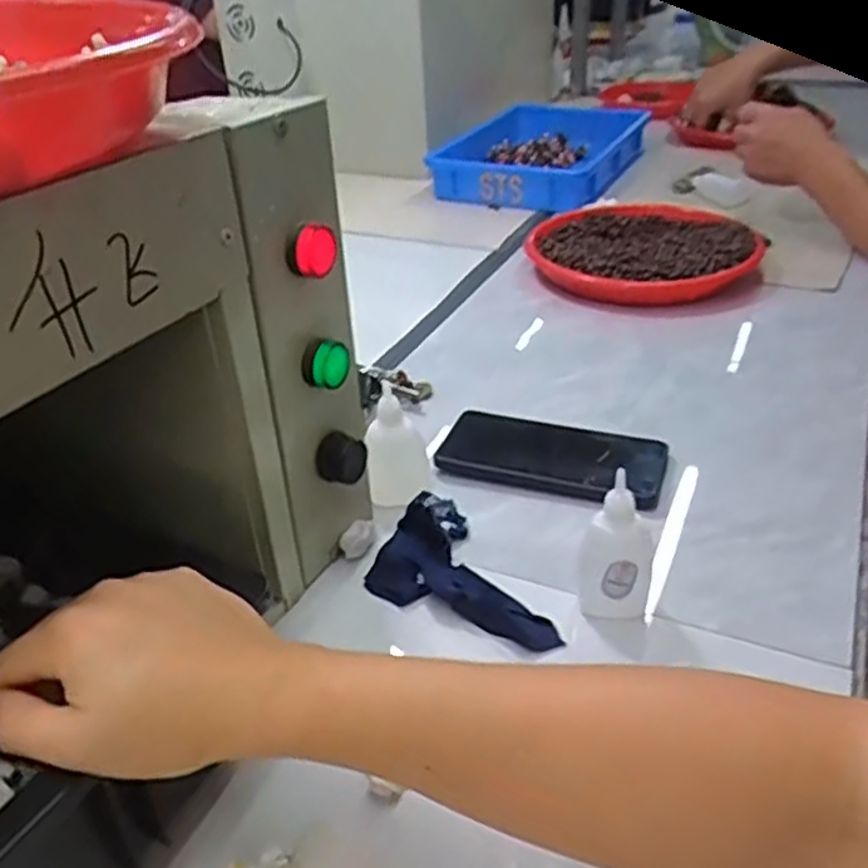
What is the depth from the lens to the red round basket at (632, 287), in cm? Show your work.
Edge pixels: (524, 249), (767, 249)
Actual size across the view ≈ 27.3 cm
Size in the image = 767 − 524 = 243 px
Focal length ≈ 800 px
Distance = focal length × actual size / size in the image = 800 × 27.3 / 243 = 89.9 cm
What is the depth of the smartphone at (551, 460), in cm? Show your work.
Edge pixels: (442, 440), (664, 478)
Actual size across the view ≈ 16.8 cm
Size in the image = √((664 − 442)² + (478 − 440)²) = 225 px
Distance = focal length × actual size / size in the image = 800 × 16.8 / 225 = 59.7 cm
